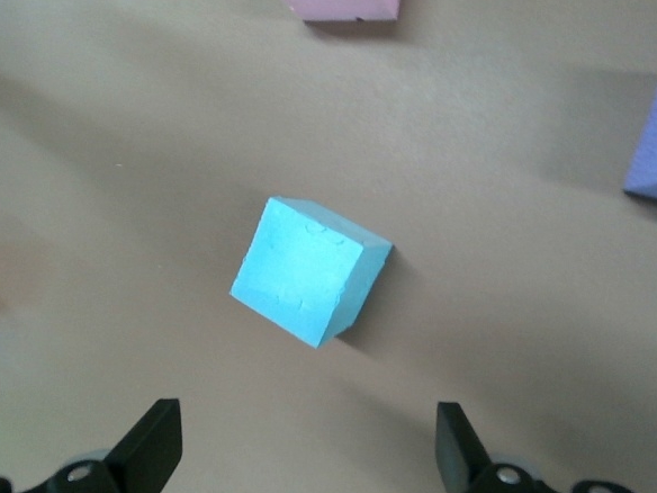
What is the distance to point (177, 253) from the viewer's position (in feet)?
1.117

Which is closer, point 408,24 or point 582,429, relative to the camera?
point 582,429

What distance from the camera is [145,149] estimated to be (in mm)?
347

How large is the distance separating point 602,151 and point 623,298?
80 mm

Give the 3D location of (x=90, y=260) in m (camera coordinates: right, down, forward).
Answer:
(-0.203, 0.012, 0.375)

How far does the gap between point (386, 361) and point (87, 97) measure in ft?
1.058

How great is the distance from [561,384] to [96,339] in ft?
1.180

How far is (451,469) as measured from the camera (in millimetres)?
126

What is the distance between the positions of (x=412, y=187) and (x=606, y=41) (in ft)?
0.417

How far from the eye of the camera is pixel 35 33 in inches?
15.19

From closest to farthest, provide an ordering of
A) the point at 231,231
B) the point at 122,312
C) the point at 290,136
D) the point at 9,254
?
the point at 290,136 → the point at 231,231 → the point at 122,312 → the point at 9,254

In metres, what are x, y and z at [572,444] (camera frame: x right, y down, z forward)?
(0.137, 0.111, 0.237)

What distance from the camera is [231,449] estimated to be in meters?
0.329

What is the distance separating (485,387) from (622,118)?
0.166 m

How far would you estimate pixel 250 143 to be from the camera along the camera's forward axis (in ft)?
1.019

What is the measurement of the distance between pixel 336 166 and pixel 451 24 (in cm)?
10.8

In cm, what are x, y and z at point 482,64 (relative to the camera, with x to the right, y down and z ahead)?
(8.9, -10.5, 25.0)

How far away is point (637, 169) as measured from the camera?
0.695 ft

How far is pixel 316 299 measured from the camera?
228 mm

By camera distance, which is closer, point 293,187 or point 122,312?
point 293,187

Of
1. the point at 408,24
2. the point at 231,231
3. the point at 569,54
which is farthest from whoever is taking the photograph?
the point at 231,231

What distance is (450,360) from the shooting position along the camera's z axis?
263 millimetres

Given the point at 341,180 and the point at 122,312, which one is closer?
the point at 341,180
